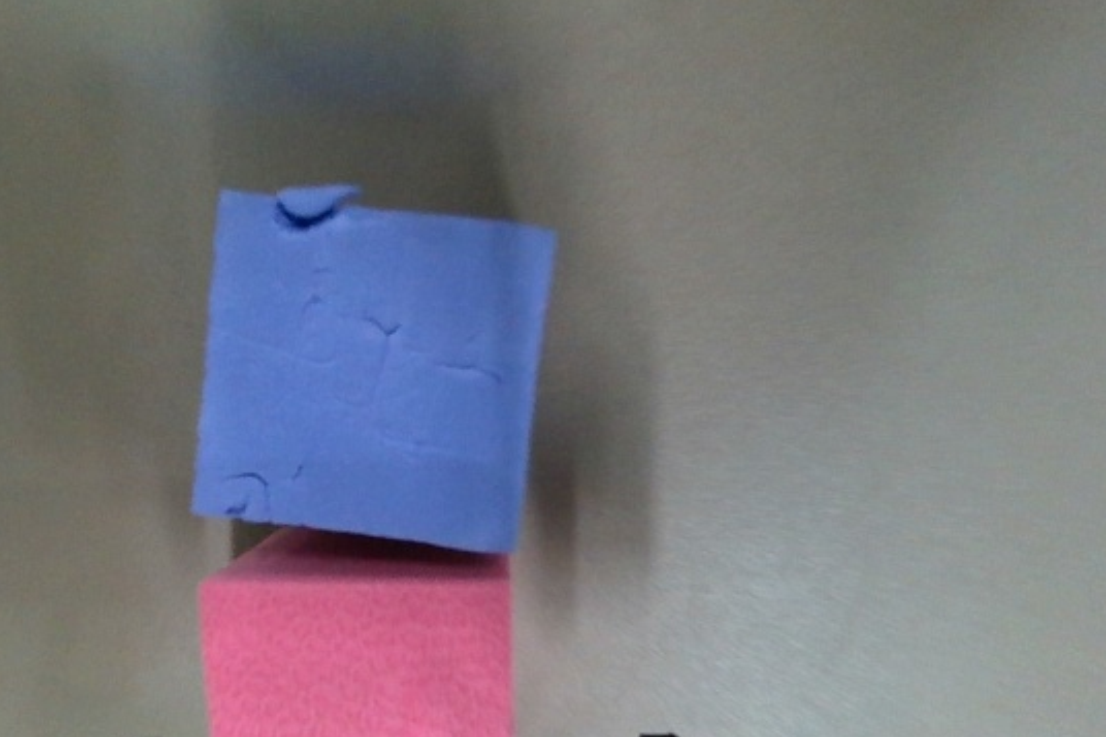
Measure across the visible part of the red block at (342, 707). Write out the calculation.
Real size: about 5.8 cm
Endpoints: (207, 707), (512, 707)
Size in the image = 512 - 207 = 305 px
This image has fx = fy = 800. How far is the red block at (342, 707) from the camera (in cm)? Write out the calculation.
Distance from the camera = focal length * real size / size in the image = 800 * 5.8 / 305 = 15.2 cm
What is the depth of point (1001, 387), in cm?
18.6
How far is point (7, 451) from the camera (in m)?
0.22
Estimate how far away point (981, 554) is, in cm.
19.1
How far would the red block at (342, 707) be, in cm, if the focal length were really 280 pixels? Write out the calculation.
Distance from the camera = focal length * real size / size in the image = 280 * 5.8 / 305 = 5.3 cm
